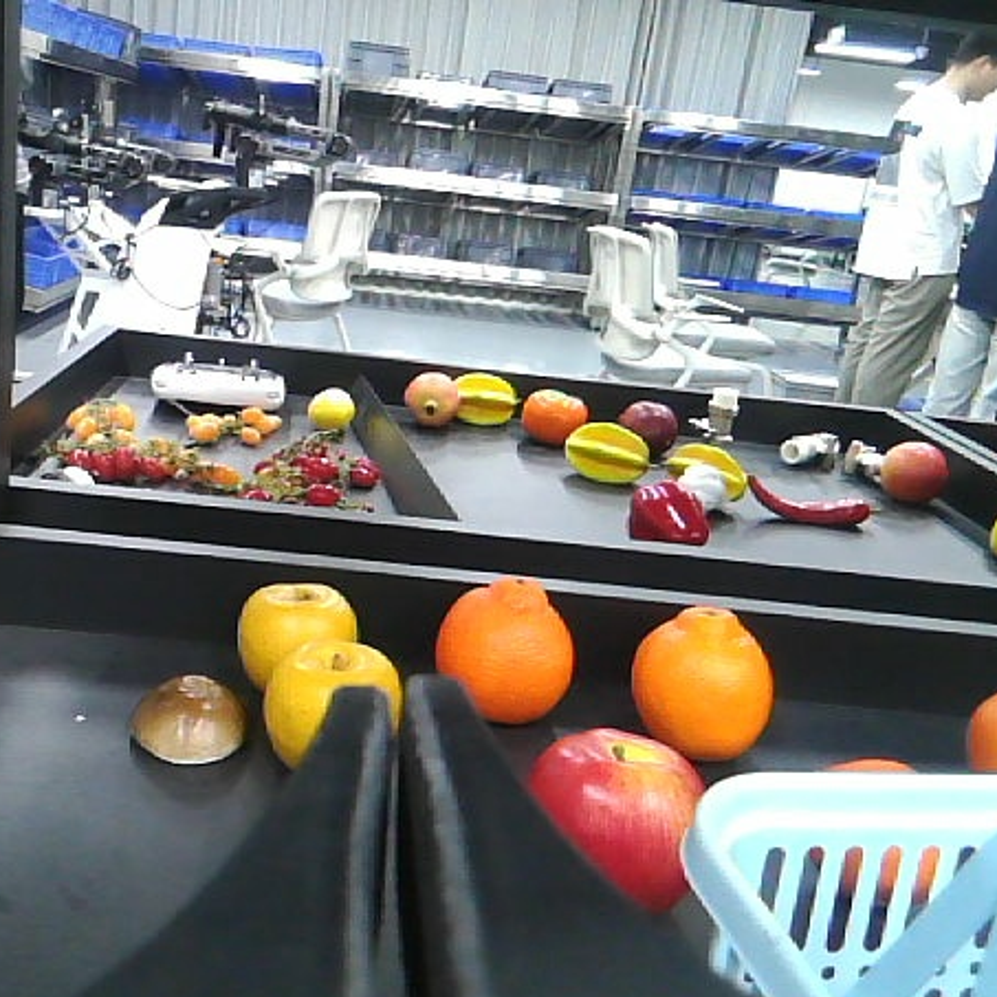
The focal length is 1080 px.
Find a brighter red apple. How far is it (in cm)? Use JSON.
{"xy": [914, 467], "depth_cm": 130.4}
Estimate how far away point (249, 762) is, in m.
0.641
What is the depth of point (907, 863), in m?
0.418
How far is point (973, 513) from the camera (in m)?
1.276
